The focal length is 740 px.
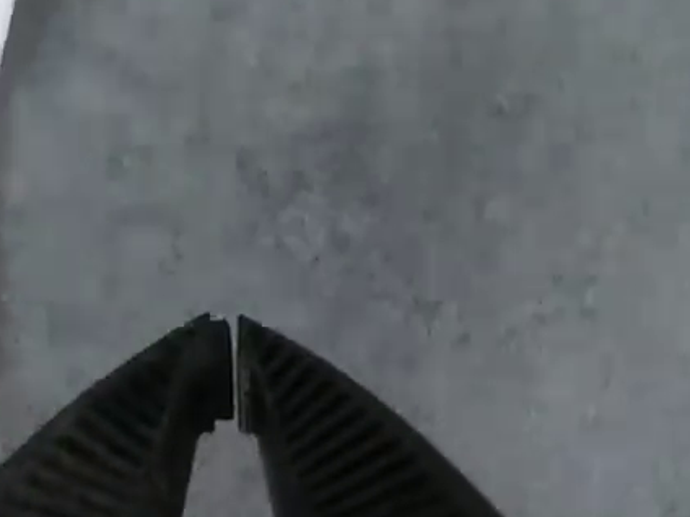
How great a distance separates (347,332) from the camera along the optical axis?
242mm

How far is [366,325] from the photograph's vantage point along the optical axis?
0.802 ft

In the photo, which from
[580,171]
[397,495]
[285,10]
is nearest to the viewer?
[397,495]

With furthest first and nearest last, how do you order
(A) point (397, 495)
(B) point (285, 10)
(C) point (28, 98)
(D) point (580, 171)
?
(D) point (580, 171) > (B) point (285, 10) > (C) point (28, 98) > (A) point (397, 495)

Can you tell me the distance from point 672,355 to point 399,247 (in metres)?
0.125

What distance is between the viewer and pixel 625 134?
0.282m

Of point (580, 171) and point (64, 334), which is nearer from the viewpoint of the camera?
point (64, 334)

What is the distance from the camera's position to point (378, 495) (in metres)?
0.092

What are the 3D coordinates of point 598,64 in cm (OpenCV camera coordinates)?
(9.1, -7.0, 27.5)

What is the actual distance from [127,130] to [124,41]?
2.6cm

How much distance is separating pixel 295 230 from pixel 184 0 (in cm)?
7.7

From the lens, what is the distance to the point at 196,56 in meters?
0.216

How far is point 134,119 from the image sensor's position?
21.0 centimetres

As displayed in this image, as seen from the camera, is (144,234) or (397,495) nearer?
(397,495)

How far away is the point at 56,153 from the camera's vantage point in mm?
202

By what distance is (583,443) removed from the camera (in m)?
0.283

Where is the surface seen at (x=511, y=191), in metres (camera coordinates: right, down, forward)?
(0.058, -0.024, 0.264)

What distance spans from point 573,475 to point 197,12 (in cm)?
20.9

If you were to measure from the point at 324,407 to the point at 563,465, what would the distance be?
7.71 inches

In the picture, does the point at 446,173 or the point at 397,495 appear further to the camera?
the point at 446,173

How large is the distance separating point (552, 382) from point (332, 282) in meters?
0.094

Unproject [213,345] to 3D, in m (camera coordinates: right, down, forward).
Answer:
(-0.023, 0.015, 0.127)

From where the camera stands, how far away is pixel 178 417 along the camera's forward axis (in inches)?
4.23
